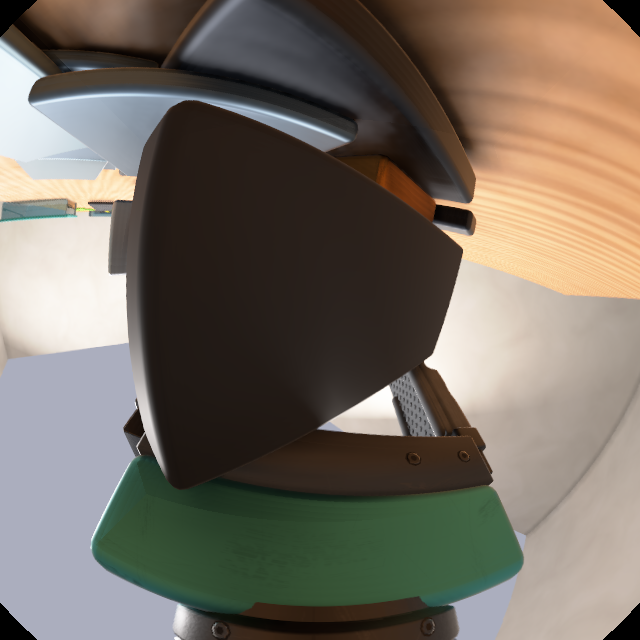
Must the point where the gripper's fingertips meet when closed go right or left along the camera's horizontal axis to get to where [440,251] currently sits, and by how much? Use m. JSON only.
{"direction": "right", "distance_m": 0.044}

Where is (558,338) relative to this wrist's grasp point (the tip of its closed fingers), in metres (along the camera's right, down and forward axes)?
(1.377, 0.091, 0.877)

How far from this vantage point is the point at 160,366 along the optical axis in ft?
0.087

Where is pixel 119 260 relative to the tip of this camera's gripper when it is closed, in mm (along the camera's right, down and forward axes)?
(-155, -62, 1)

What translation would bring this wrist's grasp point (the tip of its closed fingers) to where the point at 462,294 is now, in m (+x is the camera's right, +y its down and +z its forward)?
(0.892, -0.175, 1.283)

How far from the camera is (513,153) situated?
0.074 metres

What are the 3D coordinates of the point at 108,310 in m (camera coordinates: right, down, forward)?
(-2.574, -0.116, 2.391)

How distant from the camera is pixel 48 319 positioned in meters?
1.781

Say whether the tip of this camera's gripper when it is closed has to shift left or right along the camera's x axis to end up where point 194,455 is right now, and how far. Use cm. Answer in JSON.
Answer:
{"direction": "left", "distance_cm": 1.9}

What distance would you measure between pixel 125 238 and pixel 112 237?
11 mm

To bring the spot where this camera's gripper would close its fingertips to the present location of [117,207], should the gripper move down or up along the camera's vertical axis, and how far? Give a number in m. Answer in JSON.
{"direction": "up", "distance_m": 0.100}

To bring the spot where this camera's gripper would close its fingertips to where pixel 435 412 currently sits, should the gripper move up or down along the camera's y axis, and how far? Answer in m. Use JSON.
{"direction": "down", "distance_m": 0.022}

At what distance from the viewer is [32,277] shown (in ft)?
4.943

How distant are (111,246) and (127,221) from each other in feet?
0.075

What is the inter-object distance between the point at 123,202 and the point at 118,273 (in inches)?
2.19

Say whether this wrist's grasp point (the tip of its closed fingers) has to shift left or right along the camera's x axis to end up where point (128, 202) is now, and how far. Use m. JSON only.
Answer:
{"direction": "left", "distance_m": 0.144}

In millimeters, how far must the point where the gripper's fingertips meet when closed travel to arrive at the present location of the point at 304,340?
109

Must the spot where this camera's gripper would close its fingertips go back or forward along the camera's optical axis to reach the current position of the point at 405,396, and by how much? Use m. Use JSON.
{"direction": "back", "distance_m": 0.028}

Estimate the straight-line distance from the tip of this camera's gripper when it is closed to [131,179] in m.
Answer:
0.397

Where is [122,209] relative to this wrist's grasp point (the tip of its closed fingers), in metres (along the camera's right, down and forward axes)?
(-0.148, -0.099, -0.012)
